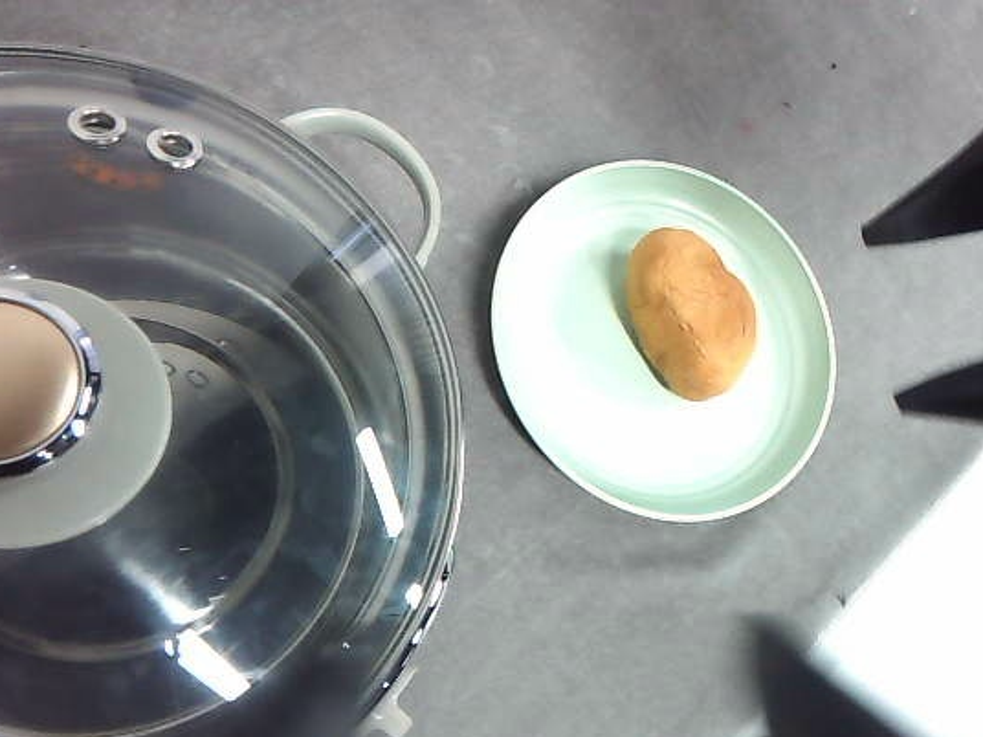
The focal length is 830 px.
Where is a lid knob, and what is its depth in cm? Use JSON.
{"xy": [30, 376], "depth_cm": 19.3}
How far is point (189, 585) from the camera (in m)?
0.342
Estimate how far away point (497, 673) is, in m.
0.408
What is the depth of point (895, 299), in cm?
54.0
